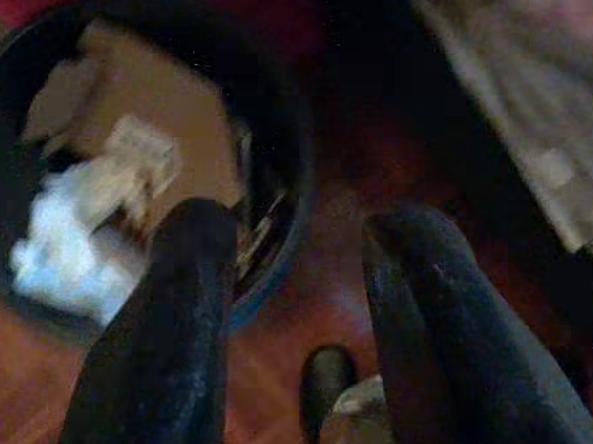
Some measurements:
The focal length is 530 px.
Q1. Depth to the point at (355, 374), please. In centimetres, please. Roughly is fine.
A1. 64 cm

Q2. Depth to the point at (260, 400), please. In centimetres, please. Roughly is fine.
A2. 65 cm

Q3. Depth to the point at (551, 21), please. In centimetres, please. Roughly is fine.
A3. 28 cm

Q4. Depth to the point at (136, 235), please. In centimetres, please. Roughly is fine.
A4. 53 cm

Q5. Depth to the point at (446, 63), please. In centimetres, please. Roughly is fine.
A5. 45 cm

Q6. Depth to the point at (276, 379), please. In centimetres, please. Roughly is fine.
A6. 65 cm

